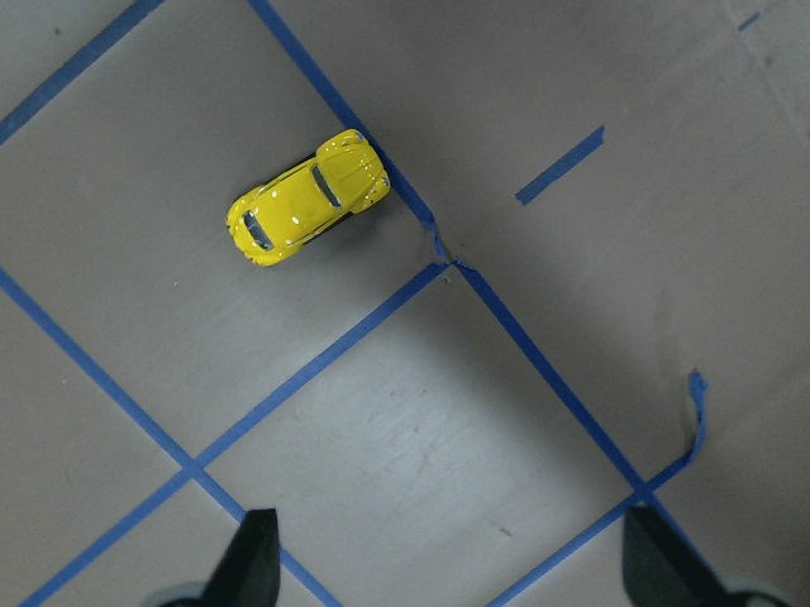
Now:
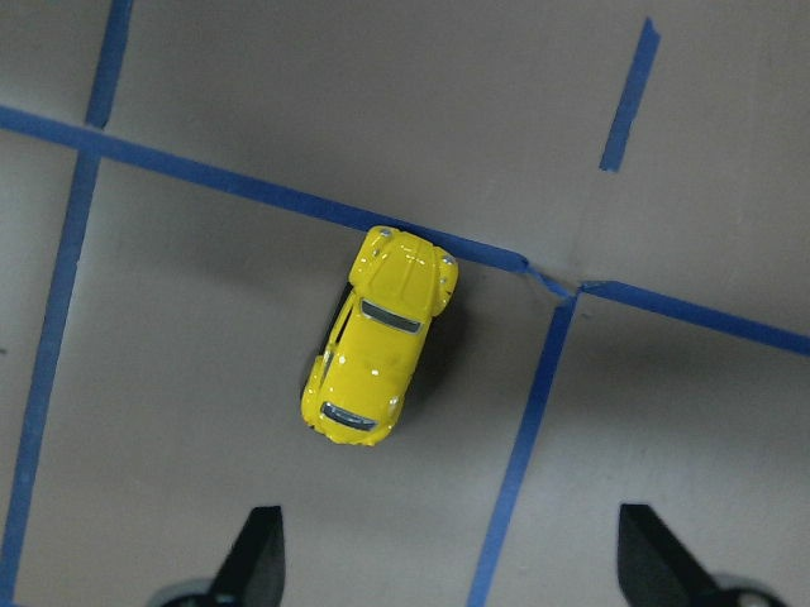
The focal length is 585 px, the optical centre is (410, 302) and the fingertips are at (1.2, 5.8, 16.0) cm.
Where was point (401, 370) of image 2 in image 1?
[311, 224]
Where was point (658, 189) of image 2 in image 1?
[541, 233]
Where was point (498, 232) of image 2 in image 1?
[427, 189]
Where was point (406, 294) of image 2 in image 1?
[344, 182]
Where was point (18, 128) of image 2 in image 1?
out of view
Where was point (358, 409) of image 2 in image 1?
[267, 230]
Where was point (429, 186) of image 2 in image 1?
[405, 130]
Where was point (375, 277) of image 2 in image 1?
[333, 157]
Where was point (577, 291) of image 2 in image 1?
[451, 262]
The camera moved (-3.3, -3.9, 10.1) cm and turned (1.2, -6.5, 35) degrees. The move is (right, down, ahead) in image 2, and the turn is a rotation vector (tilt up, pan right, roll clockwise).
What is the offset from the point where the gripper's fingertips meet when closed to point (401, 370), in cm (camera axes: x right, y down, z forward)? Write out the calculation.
In image 1: (311, 224)
Lens distortion: small
Without the rotation = (311, 224) rotated by (-1.2, 6.5, -35) degrees = (352, 287)
Parallax in y = 287 - 370 = -83 px
Pixels from centre = 287 - 302 = -15 px
Depth = (focal length × move down - pixels from centre × move ahead) / parallax = (585 × (-3.9) - (-15) × 10.1) / (-83) = (-2281.5 - (-151.5)) / (-83) = -2130 / (-83) = 25.7 cm
Right of the camera = (x - centre x) × depth / focal length = (401 - 410) × 25.7 / 585 = -0.4 cm
Down from the camera = (y - centre y) × depth / focal length = (370 - 302) × 25.7 / 585 = 3.0 cm
From the fingertips = (right, down, depth) - fingertips = (-0.4, 3.0, 25.7) - (1.2, 5.8, 16.0) = (-1.6, -2.8, 9.7) cm
Between the fingers? no
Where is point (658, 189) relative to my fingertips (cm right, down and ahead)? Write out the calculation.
In image 1: (541, 233)
Lens distortion: small
Without the rotation = (541, 233) rotated by (-1.2, 6.5, -35) degrees = (546, 159)
Parallax in x = 546 - 658 = -112 px
Pixels from centre = 546 - 410 = 136 px
Depth = (focal length × move right - pixels from centre × move ahead) / parallax = (585 × (-3.3) - 136 × 10.1) / (-112) = (-1930.5 - 1373.6) / (-112) = -3304.1 / (-112) = 29.5 cm
Right of the camera = (x - centre x) × depth / focal length = (658 - 410) × 29.5 / 585 = 12.5 cm
Down from the camera = (y - centre y) × depth / focal length = (189 - 302) × 29.5 / 585 = -5.7 cm
From the fingertips = (right, down, depth) - fingertips = (12.5, -5.7, 29.5) - (1.2, 5.8, 16.0) = (11.3, -11.5, 13.5) cm
Between the fingers? no
